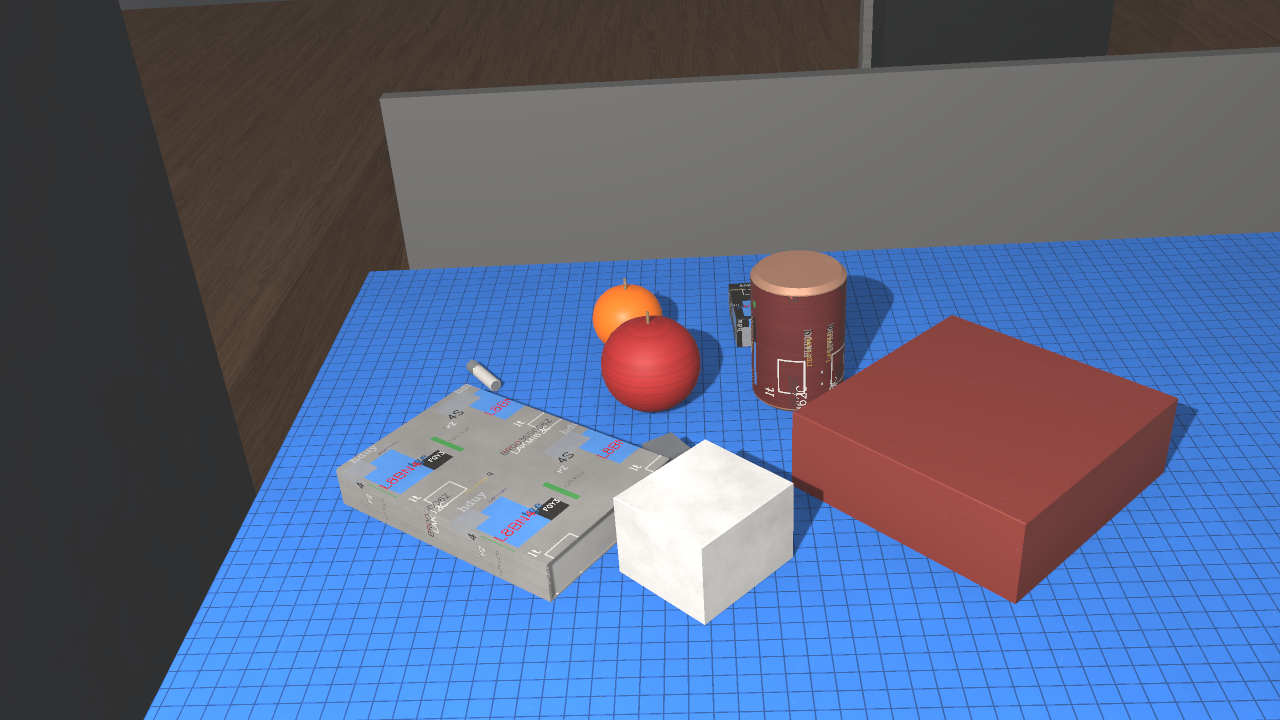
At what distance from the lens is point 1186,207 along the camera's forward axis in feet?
4.48

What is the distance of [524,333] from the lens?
42.79 inches

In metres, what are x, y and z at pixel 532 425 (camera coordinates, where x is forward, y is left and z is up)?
(0.897, 0.081, -0.049)

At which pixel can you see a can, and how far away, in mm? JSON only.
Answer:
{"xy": [797, 327], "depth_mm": 904}

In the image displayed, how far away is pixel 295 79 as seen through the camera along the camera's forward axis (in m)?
4.19

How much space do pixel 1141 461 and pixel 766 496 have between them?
268 mm

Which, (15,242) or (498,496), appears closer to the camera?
(498,496)

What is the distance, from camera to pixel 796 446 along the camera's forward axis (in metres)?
0.84

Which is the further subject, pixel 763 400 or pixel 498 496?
pixel 763 400

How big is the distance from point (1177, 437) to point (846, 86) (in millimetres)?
577

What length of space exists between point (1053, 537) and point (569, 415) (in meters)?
0.39

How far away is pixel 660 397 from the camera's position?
92.5 cm

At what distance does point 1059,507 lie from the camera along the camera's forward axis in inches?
29.09

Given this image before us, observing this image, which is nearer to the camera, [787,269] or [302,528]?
[302,528]

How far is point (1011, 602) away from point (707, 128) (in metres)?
0.73

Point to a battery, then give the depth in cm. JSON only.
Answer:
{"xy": [483, 375], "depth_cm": 100.8}

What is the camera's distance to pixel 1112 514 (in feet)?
2.65

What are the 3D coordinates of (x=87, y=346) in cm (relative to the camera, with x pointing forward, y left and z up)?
(102.1, 47.2, 1.2)

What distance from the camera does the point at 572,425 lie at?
0.89 m
